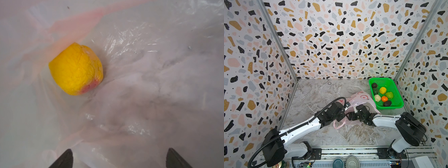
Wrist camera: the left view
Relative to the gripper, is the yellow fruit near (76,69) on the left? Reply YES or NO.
YES

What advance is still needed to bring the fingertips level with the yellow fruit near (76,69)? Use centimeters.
roughly 6.3 cm

